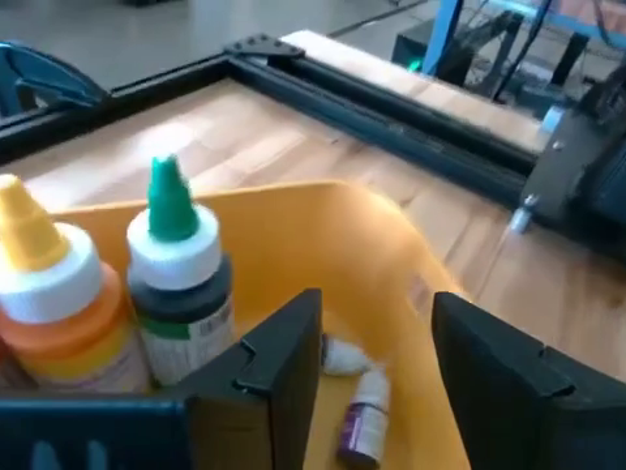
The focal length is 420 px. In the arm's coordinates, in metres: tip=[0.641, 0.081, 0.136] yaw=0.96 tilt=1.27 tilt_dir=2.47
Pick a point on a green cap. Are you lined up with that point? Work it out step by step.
Green cap: at (171, 206)
Going straight down, the gripper lands: below the picture
Gap right in the picture ≈ -0.064 m
Gap up in the picture ≈ 0.030 m
Picture right, in the arm's axes = (cos(yaw), sin(yaw)) = (cos(0.96), sin(0.96)) = (0.574, 0.819)
Picture up, in the arm's axes = (-sin(yaw), cos(yaw)) = (-0.819, 0.574)
Move = gap right × picture right + gap up × picture up = -0.064 × (0.574, 0.819) + 0.030 × (-0.819, 0.574) = (-0.061, -0.035) m
Goal = tip + move = (0.641, 0.081) + (-0.061, -0.035) = (0.580, 0.046) m
Distance to move = √((-0.061)² + (-0.035)²) = 0.070 m
Lined up (within 0.02 m)? 0.070 ≥ 0.02, so no
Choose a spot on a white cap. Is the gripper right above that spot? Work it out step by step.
White cap: at (373, 385)
Going straight down, the gripper lands: below the picture
Gap right in the picture ≈ 0.018 m
Gap up in the picture ≈ 0.037 m
Picture right, in the arm's axes = (cos(yaw), sin(yaw)) = (cos(0.96), sin(0.96)) = (0.574, 0.819)
Picture up, in the arm's axes = (-sin(yaw), cos(yaw)) = (-0.819, 0.574)
Move = gap right × picture right + gap up × picture up = 0.018 × (0.574, 0.819) + 0.037 × (-0.819, 0.574) = (-0.020, 0.036) m
Goal = tip + move = (0.641, 0.081) + (-0.020, 0.036) = (0.621, 0.117) m
Distance to move = √((-0.020)² + 0.036²) = 0.041 m
Lined up (within 0.02 m)? 0.041 ≥ 0.02, so no
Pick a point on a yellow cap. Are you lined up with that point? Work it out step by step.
Yellow cap: at (28, 234)
Going straight down, the gripper lands: below the picture
Gap right in the picture ≈ -0.093 m
Gap up in the picture ≈ 0.011 m
Picture right, in the arm's axes = (cos(yaw), sin(yaw)) = (cos(0.96), sin(0.96)) = (0.574, 0.819)
Picture up, in the arm's axes = (-sin(yaw), cos(yaw)) = (-0.819, 0.574)
Move = gap right × picture right + gap up × picture up = -0.093 × (0.574, 0.819) + 0.011 × (-0.819, 0.574) = (-0.062, -0.070) m
Goal = tip + move = (0.641, 0.081) + (-0.062, -0.070) = (0.579, 0.011) m
Distance to move = √((-0.062)² + (-0.070)²) = 0.094 m
Lined up (within 0.02 m)? 0.094 ≥ 0.02, so no
